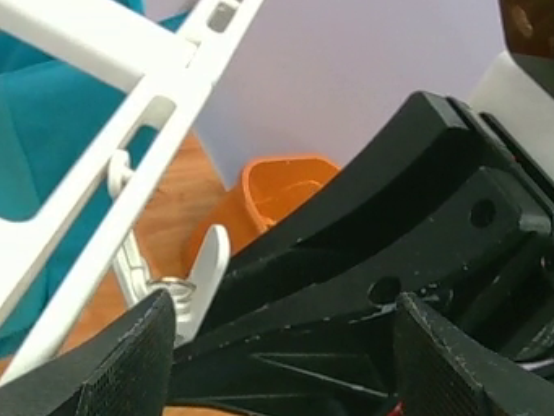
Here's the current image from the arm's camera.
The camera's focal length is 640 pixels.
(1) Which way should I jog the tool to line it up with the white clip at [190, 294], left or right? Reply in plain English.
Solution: The side of the gripper that the white clip at [190, 294] is on is the left.
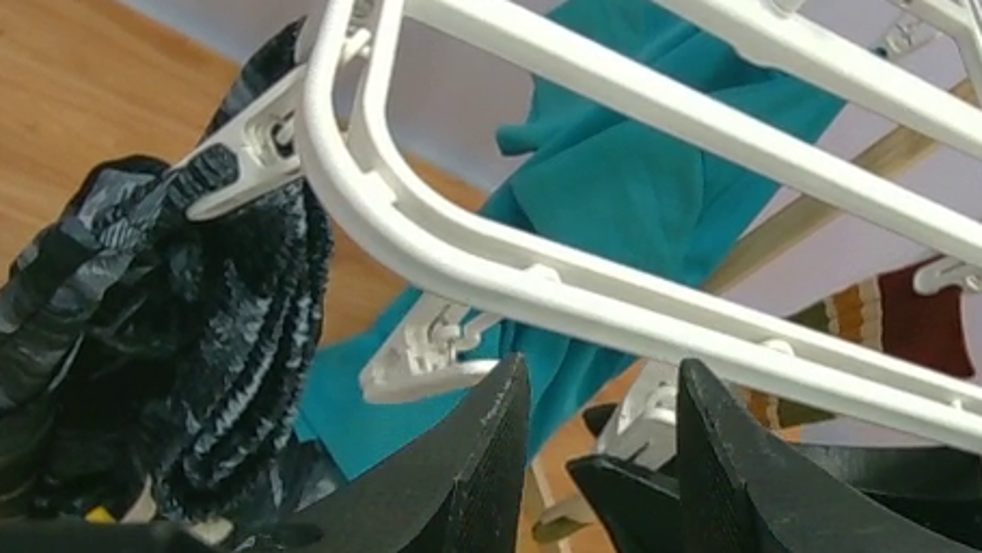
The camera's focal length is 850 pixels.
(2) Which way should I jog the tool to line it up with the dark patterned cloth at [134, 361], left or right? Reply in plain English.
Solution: The side of the gripper that the dark patterned cloth at [134, 361] is on is the left.
